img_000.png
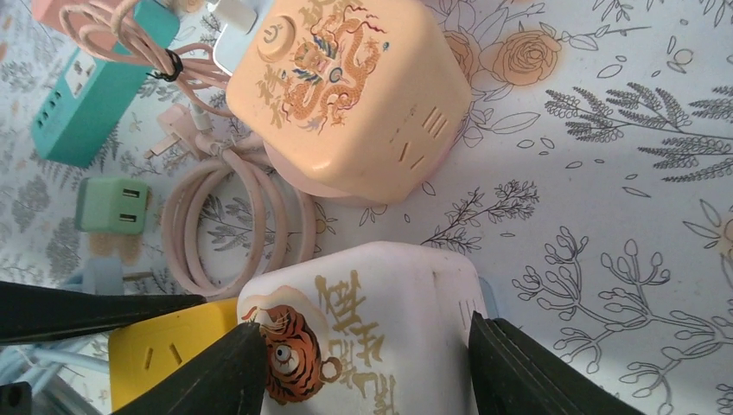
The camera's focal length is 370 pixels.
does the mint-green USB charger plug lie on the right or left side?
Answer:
Left.
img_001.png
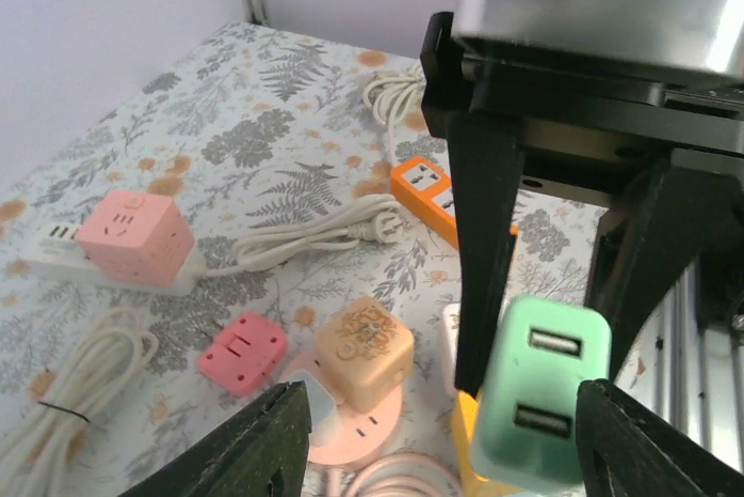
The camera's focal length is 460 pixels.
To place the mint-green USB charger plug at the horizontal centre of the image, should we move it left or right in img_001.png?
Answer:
Left.
